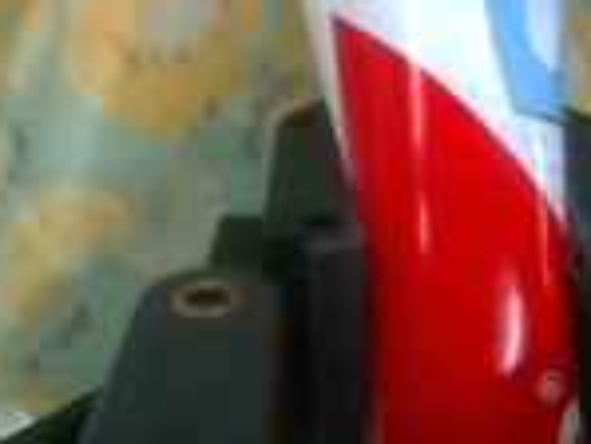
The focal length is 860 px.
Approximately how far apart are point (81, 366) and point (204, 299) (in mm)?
177

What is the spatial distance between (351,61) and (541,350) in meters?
0.040

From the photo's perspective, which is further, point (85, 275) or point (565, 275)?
point (85, 275)

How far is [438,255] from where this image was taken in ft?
0.293

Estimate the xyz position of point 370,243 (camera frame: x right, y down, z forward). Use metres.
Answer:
(0.008, 0.002, 0.094)

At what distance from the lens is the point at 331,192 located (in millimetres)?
99

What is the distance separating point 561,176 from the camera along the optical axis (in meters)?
0.095

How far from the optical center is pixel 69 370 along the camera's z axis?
25.0 centimetres

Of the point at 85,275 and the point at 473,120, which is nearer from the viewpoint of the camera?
the point at 473,120

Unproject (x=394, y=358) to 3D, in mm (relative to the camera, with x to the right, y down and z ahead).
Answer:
(10, 14, 88)

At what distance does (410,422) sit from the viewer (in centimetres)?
8.6

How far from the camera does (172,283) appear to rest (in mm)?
86

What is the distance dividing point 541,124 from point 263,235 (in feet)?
0.108

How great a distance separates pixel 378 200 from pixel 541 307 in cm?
2.1

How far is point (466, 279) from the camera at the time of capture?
88mm

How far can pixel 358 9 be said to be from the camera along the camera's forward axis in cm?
10.0

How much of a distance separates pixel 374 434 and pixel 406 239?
2.1 cm

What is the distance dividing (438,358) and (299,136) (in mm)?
42

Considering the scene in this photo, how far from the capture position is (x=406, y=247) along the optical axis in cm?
9.1

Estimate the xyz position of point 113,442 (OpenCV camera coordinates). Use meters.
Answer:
(-0.013, 0.016, 0.064)
